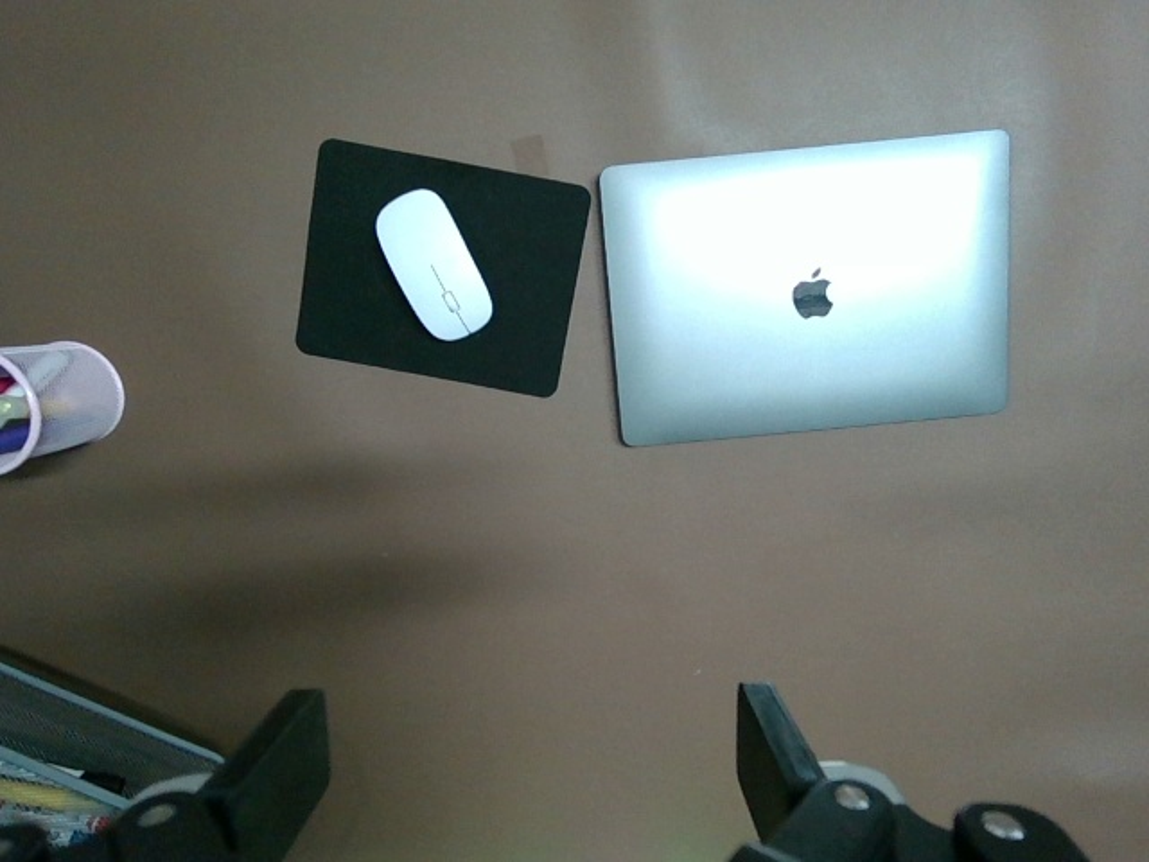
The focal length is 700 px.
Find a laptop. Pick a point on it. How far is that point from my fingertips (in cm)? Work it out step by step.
Where the fingertips would meet: at (536, 701), depth ≈ 16.4 cm
Laptop: at (815, 288), depth ≈ 52.6 cm
Forward = object depth - fingertip depth = 52.6 - 16.4 = 36.2 cm
Right of the fingertips ≈ 18.9 cm
Down from the fingertips ≈ -17.6 cm
Distance = √(forward² + right² + down²) = √(36.2² + 18.9² + (-17.6)²) = 44.5 cm
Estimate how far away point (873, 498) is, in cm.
56.0
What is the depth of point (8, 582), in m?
0.579
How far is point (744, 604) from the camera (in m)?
0.577
